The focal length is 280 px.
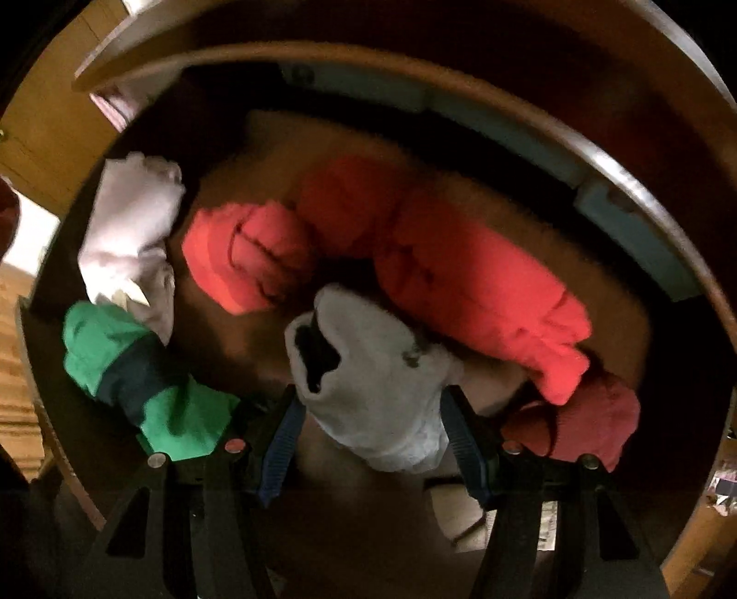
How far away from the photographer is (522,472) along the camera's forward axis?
0.061 metres

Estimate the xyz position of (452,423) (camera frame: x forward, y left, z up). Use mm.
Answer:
(97, -30, -38)

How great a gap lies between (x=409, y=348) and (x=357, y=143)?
12.9cm

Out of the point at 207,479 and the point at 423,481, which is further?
the point at 423,481

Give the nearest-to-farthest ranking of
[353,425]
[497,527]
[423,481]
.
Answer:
[497,527], [353,425], [423,481]

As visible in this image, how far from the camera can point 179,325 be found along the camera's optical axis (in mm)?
153

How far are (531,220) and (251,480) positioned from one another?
0.173 meters

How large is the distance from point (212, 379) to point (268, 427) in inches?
3.34

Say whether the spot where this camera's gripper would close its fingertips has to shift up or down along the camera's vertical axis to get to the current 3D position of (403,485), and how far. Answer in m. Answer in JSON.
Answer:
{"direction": "down", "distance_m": 0.048}

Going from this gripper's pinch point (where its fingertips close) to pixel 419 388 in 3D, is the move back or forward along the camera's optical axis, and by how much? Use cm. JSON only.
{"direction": "back", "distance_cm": 2.3}

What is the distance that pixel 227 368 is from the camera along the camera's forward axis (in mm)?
147

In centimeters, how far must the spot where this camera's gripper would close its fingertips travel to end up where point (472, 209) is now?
11.1

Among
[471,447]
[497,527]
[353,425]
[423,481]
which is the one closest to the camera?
[497,527]

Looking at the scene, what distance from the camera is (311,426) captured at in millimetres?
137

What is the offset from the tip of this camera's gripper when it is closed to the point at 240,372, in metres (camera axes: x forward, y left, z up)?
(0.016, 0.074, 0.006)

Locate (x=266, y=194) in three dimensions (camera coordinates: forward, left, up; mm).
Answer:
(153, 64, 76)

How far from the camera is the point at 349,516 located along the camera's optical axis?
12.6 cm

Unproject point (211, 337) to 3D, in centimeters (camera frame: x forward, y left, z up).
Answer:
(15.0, 9.4, -1.1)

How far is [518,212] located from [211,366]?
0.197 metres

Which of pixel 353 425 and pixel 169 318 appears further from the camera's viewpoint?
pixel 169 318

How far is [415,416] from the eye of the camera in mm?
103

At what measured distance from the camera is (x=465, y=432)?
8.3 centimetres

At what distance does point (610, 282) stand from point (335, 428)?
0.174 metres

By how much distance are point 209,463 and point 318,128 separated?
7.49 inches

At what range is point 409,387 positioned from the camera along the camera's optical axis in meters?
0.105

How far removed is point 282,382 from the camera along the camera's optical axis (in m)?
0.143
